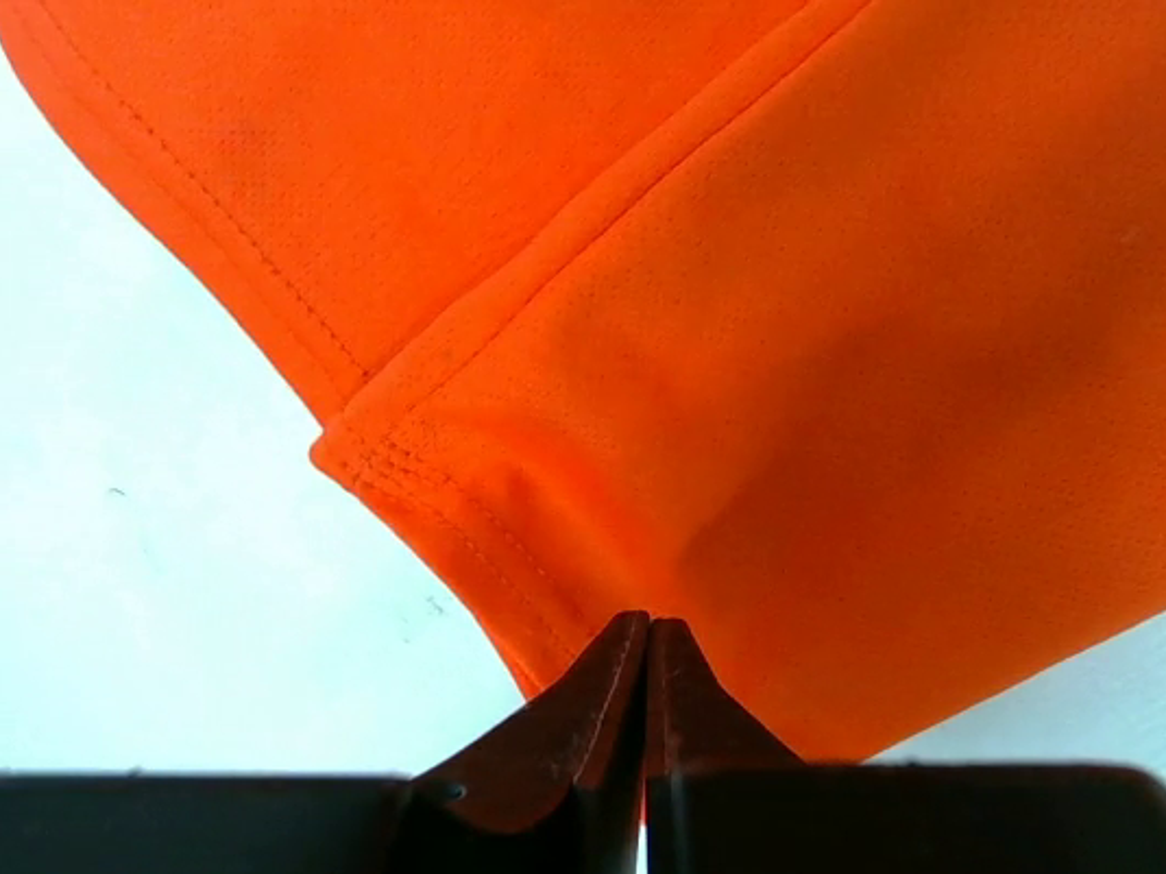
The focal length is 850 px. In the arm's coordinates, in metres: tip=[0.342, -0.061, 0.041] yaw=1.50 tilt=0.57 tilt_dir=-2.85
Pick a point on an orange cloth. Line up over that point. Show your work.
Orange cloth: pixel (901, 343)
Spot straight below the gripper: (683, 578)
Error right in the picture ≈ 0.037 m
Error up in the picture ≈ 0.047 m
Picture right, in the arm's axes = (cos(yaw), sin(yaw)) = (cos(1.50), sin(1.50)) = (0.071, 0.997)
Picture up, in the arm's axes = (-sin(yaw), cos(yaw)) = (-0.997, 0.071)
Move = error right * picture right + error up * picture up = 0.037 * (0.071, 0.997) + 0.047 * (-0.997, 0.071) = (-0.044, 0.040) m
Goal = tip + move = (0.342, -0.061) + (-0.044, 0.040) = (0.298, -0.021) m
Length of the move = sqrt((-0.044)^2 + 0.040^2) = 0.059 m
Lined up already (within 0.02 m)? 0.059 >= 0.02, so no
